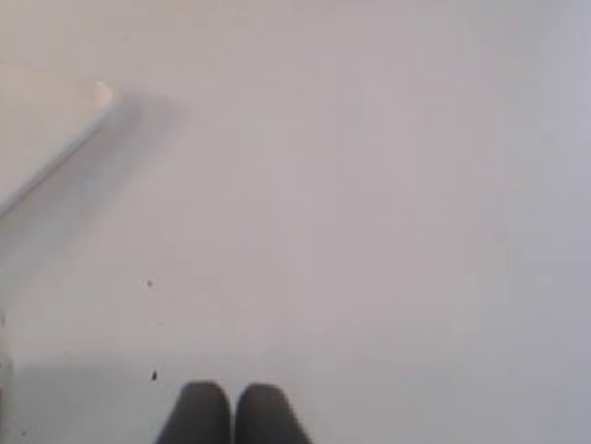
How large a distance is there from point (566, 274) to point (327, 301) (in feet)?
0.331

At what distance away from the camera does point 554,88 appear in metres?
0.523

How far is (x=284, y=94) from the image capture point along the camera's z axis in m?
0.533

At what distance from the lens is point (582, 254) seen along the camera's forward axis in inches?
15.62

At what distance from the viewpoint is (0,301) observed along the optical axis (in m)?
0.383

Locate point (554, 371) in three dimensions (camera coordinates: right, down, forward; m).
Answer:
(0.096, 0.056, 0.340)

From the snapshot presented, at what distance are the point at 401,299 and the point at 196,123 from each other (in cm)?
19.0

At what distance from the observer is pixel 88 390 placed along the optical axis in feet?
1.107

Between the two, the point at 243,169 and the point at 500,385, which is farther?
the point at 243,169

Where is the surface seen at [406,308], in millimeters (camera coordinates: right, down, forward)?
(46, 36, 371)

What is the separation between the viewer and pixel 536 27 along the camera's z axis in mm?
591

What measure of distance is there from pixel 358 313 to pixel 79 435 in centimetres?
12.3

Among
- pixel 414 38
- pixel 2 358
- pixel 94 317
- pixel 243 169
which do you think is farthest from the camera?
pixel 414 38

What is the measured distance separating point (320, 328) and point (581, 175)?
0.546 feet

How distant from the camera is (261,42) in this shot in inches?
23.54

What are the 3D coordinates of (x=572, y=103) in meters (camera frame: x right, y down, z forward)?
(0.151, -0.065, 0.508)

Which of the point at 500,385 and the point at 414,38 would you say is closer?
the point at 500,385

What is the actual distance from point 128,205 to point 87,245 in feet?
0.120

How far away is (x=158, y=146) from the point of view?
0.490m

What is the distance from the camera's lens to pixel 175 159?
0.478 m

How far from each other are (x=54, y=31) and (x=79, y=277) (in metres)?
0.298

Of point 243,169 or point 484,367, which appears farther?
point 243,169

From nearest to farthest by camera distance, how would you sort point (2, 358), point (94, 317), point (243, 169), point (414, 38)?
point (2, 358) → point (94, 317) → point (243, 169) → point (414, 38)
